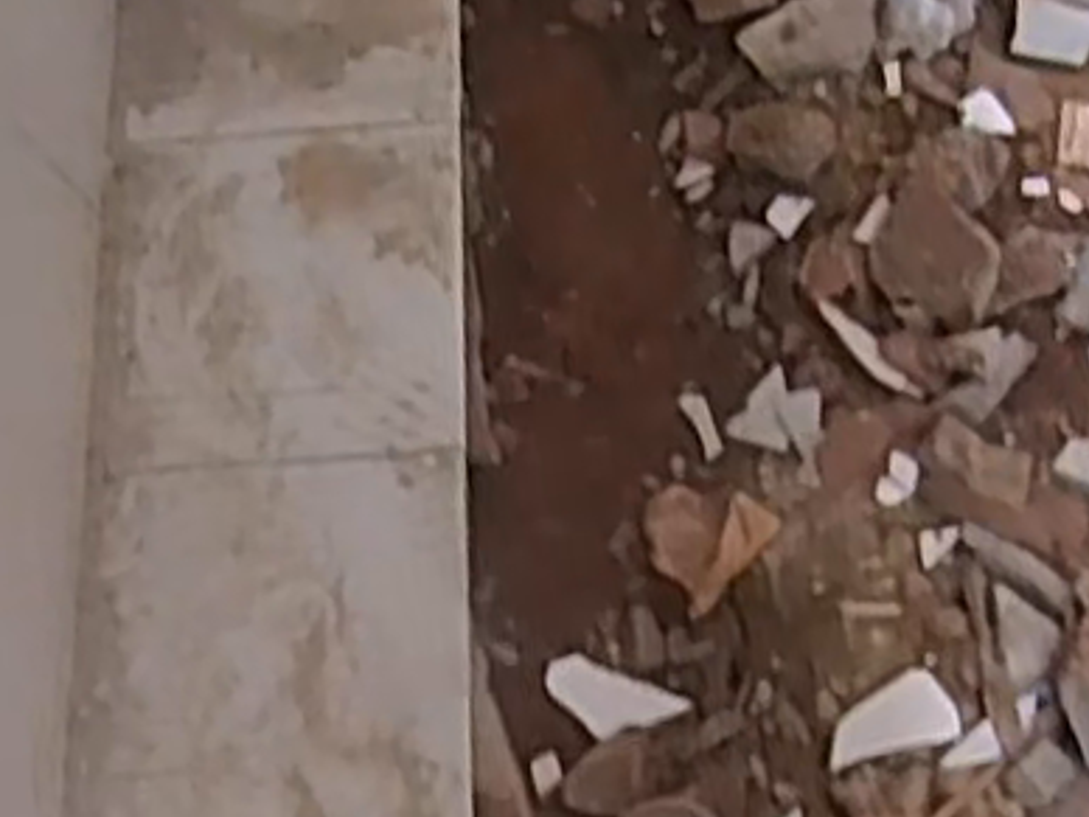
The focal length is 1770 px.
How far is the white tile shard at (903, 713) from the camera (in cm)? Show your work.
Edges: (829, 751), (961, 716)
Actual span ≈ 10.6 cm
Span in the image = √((961 − 829)² + (751 − 716)²) = 137 px
Distance = focal length × actual span / span in the image = 1770 × 10.6 / 137 = 136.9 cm
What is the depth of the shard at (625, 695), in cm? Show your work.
Edges: (548, 662), (679, 716)
Actual span ≈ 11.7 cm
Span in the image = √((679 − 548)² + (716 − 662)²) = 142 px
Distance = focal length × actual span / span in the image = 1770 × 11.7 / 142 = 145.8 cm
